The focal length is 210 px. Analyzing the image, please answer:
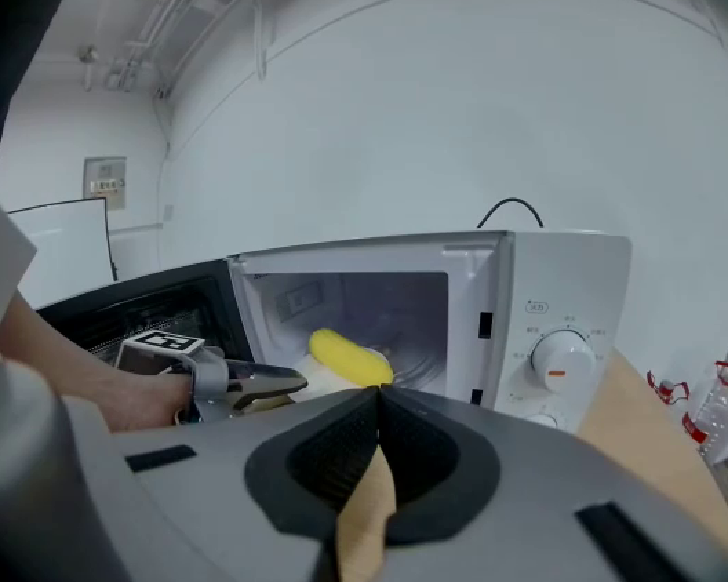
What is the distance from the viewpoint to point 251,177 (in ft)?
2.02

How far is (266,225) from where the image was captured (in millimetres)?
609

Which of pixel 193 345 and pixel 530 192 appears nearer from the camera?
pixel 193 345

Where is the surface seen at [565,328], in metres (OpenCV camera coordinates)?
(0.121, 0.025, 0.092)

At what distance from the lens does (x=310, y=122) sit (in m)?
0.51

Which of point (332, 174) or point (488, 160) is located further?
point (332, 174)

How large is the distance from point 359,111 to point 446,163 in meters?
0.29

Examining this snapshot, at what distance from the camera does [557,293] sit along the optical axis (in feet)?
0.30

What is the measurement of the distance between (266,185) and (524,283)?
71.8 centimetres

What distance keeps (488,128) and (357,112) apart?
1.139ft

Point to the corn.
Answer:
(352, 356)

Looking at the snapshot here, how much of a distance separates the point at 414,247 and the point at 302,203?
0.50 meters

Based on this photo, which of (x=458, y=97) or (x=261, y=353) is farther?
(x=458, y=97)

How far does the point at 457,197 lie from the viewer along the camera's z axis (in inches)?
16.08

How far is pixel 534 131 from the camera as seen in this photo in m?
0.31

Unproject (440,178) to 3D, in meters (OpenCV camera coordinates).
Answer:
(0.171, -0.256, 0.414)

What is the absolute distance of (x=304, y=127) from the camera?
0.52 meters

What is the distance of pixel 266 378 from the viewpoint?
192 mm
